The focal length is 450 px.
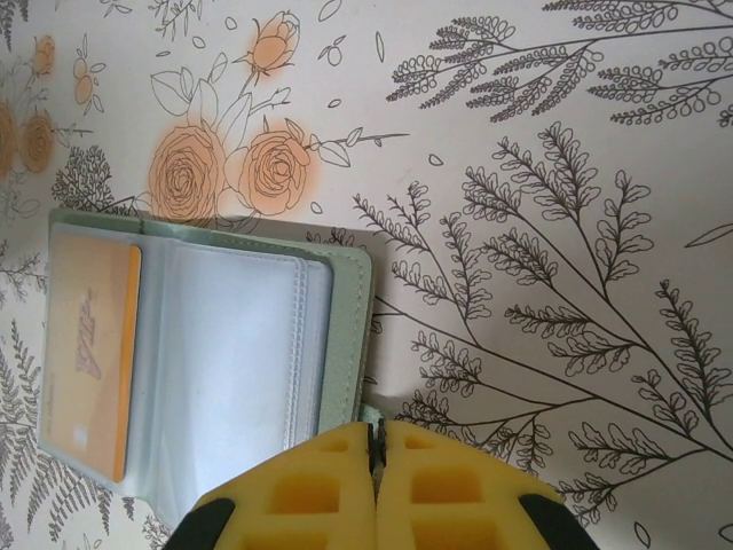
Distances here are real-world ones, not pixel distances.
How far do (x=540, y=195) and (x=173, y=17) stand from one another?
145 millimetres

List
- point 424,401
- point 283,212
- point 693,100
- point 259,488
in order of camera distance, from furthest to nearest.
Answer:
point 283,212, point 424,401, point 693,100, point 259,488

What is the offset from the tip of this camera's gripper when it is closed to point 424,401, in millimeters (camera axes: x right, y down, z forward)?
(13, -3, 21)

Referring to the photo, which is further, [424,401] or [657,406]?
[424,401]

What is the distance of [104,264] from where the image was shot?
0.163 m

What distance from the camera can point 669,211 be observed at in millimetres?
88

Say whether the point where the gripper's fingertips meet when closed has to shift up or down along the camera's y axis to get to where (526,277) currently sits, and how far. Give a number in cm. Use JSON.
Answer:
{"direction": "up", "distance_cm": 3.5}

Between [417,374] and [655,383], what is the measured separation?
0.172ft

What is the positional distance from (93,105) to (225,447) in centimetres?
15.1

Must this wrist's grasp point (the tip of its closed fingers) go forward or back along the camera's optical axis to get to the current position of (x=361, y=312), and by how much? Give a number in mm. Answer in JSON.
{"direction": "forward", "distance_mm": 23}

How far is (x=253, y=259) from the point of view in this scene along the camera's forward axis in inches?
5.14

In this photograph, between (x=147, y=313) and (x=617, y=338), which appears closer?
(x=617, y=338)

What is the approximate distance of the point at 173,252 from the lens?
5.90 inches

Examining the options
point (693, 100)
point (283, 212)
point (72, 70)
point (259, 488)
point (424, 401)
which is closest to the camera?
point (259, 488)

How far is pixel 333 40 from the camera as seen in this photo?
0.416 ft

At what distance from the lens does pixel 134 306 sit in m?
0.155

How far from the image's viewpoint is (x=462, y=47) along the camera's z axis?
109 mm

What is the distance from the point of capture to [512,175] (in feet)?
0.338

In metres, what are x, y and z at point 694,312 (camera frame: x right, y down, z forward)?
(0.064, 0.007, 0.087)

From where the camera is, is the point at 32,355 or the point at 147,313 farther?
the point at 32,355

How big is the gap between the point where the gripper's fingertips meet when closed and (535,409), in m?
0.038

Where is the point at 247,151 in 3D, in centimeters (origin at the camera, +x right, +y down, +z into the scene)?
(-3.9, -3.9, 14.3)

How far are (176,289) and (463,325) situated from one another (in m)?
0.096

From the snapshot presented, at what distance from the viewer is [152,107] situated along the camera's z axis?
6.53 inches

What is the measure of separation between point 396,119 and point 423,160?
0.014 m

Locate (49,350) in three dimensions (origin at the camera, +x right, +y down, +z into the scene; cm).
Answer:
(-13.5, 3.2, 18.6)

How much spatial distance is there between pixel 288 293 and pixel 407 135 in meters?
0.053
